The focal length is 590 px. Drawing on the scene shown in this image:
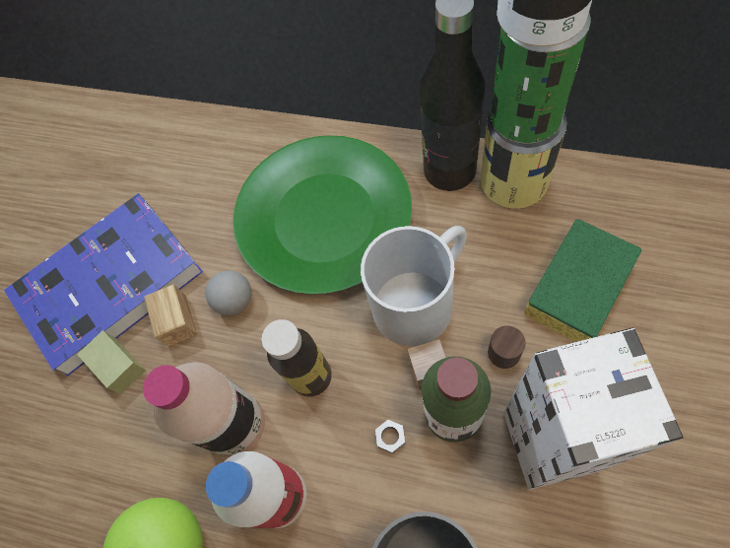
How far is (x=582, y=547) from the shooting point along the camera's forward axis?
0.51 meters

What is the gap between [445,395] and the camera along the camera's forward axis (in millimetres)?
441

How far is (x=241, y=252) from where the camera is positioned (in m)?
0.64

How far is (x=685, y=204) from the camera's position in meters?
0.62

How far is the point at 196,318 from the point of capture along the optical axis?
0.63m

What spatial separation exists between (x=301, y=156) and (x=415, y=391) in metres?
0.30

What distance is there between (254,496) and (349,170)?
14.82 inches

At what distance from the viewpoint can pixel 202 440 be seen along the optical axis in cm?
47.9

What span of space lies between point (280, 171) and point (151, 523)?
15.09 inches

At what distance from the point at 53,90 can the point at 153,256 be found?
33.0 cm

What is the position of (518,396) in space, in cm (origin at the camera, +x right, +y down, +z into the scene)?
(12.0, 9.6, 46.1)

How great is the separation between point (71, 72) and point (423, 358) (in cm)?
158.9

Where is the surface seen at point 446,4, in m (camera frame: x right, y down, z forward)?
(0.064, -0.212, 0.462)

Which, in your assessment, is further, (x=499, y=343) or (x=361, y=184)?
(x=361, y=184)

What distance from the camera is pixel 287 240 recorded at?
653 mm

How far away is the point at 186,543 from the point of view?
49.2 centimetres

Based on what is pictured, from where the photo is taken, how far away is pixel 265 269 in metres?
0.63

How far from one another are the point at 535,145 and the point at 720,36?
1.30 meters

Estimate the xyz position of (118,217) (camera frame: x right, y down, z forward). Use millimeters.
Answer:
(-275, -63, 664)

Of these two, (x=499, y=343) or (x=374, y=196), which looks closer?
(x=499, y=343)
